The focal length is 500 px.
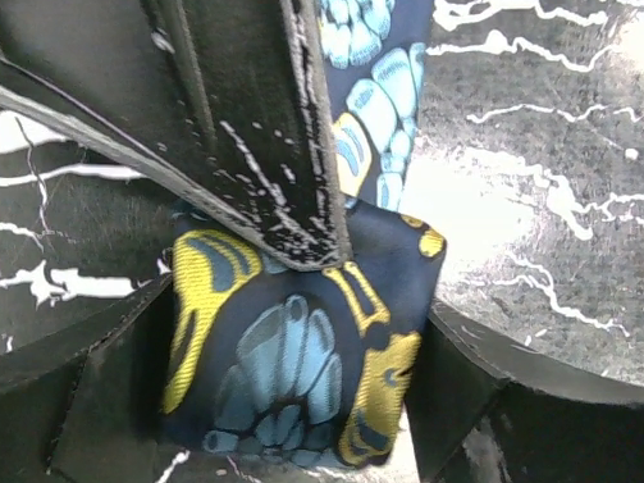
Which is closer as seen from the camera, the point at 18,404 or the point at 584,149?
the point at 18,404

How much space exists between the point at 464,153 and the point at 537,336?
65 millimetres

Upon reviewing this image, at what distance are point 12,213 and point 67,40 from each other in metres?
0.09

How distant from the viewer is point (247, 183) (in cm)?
8.5

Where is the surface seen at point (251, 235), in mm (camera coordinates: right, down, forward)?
(-13, -1, 94)

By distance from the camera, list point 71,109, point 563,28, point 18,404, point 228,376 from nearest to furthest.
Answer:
point 18,404, point 71,109, point 228,376, point 563,28

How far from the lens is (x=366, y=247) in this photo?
10.7cm

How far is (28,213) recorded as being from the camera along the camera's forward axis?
145mm

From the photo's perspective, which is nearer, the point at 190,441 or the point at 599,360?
the point at 190,441

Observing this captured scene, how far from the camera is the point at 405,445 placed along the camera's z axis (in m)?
0.16

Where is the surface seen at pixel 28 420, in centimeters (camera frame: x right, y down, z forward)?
(-3.8, 2.3, 6.3)

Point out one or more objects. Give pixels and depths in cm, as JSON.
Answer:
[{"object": "black white-veined marble tabletop", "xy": [557, 206], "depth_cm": 17.0}]

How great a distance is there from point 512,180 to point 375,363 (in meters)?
0.09

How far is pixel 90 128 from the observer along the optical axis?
8.4 cm

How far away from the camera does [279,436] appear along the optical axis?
10.7cm

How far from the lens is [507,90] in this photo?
6.60 inches

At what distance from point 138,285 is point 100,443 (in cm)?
6.7

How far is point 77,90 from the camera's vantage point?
0.08 m
